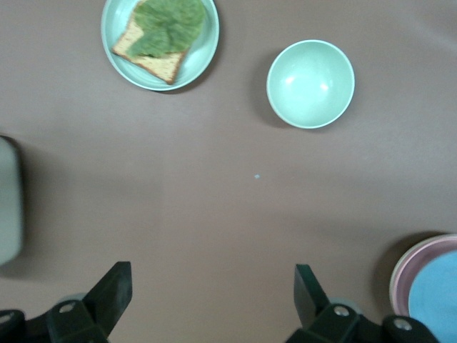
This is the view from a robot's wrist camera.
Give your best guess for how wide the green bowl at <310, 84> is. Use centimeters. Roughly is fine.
14

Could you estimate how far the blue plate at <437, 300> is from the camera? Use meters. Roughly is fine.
0.48

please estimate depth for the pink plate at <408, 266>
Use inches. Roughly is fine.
19

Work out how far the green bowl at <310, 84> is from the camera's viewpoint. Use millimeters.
474

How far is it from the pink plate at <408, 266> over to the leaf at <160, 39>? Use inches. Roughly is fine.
23

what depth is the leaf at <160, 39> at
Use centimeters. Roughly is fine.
45

